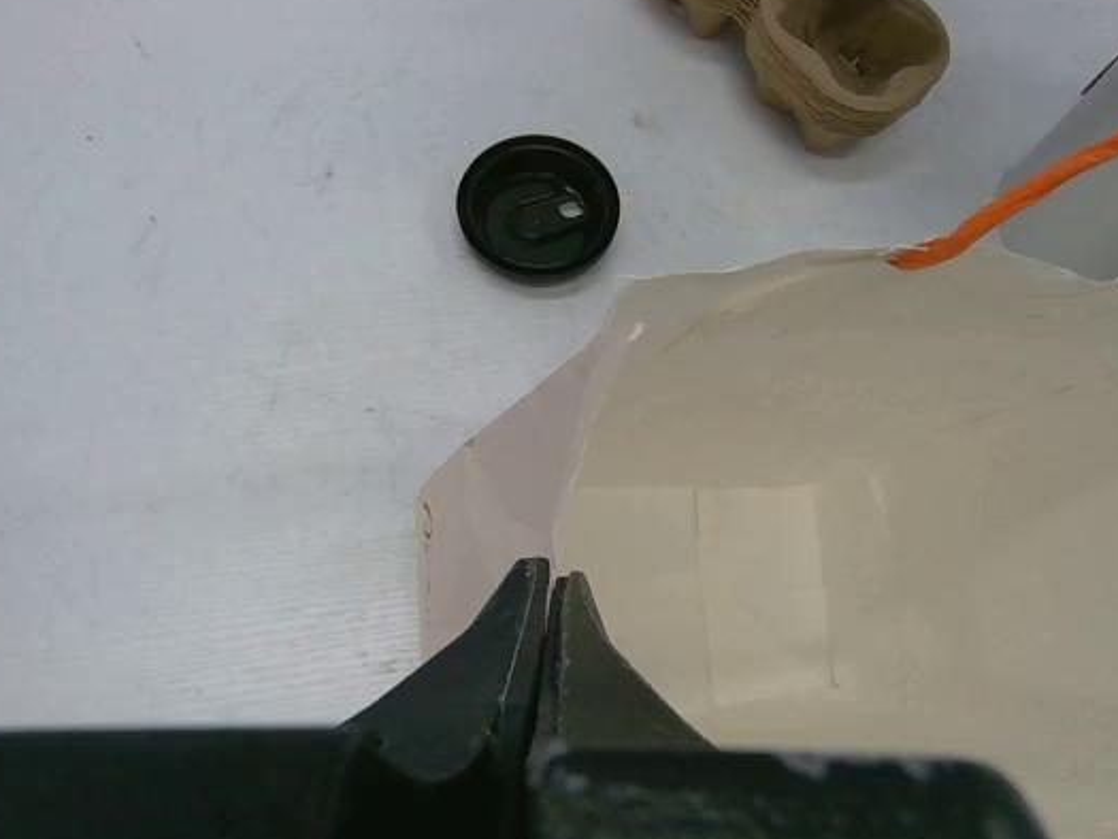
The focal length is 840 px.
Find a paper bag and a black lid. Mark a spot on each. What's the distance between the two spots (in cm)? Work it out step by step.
Paper bag: at (878, 510), depth: about 38.8 cm
Black lid: at (537, 203), depth: about 47.9 cm
Gap in the image plane: about 23.7 cm
Depth gap = 47.9 - 38.8 = 9.1 cm
Total distance = sqrt(gap in the image plane^2 + depth gap^2) = sqrt(23.7^2 + 9.1^2) = 25.4 cm
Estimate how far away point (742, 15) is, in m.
0.512
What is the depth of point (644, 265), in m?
0.485
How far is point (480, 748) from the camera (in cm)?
7.2
